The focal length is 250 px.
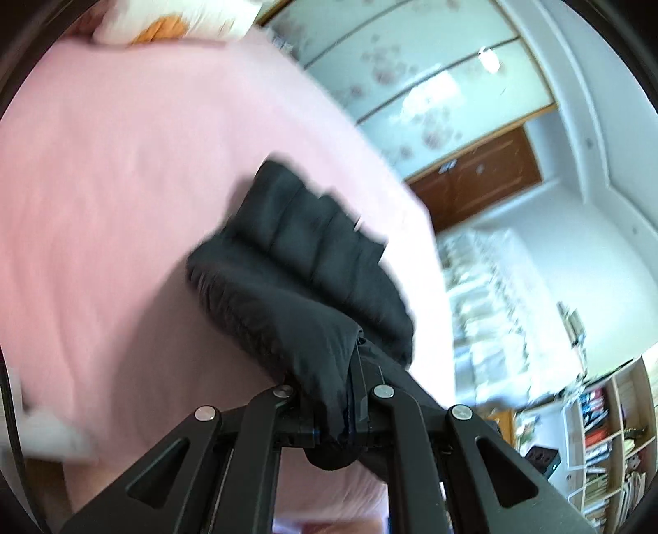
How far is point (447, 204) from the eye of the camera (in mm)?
2774

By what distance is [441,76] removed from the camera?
139.3 centimetres

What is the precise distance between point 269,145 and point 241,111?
0.131 metres

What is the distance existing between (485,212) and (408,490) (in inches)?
133.25

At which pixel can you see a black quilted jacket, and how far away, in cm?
[304, 254], 38.4 cm

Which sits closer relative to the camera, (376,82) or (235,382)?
(235,382)

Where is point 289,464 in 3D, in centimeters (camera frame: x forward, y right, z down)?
(27.7, -5.2, 25.4)

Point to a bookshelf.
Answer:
[609,443]

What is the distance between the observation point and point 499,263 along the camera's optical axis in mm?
1620

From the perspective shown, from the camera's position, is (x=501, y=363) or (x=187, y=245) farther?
(x=501, y=363)

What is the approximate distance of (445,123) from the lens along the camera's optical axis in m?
1.680

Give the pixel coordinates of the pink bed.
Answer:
(103,184)

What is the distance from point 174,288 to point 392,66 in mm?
2191

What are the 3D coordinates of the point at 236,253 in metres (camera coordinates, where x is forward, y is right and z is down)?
(0.319, -0.119, -0.034)

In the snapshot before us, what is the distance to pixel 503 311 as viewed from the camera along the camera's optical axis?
130.7 centimetres

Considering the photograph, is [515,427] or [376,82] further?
[376,82]

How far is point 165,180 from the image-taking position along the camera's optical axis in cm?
30.1

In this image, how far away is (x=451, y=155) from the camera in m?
1.872

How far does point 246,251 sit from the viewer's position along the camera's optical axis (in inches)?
13.04

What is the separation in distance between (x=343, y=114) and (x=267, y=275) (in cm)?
133.0
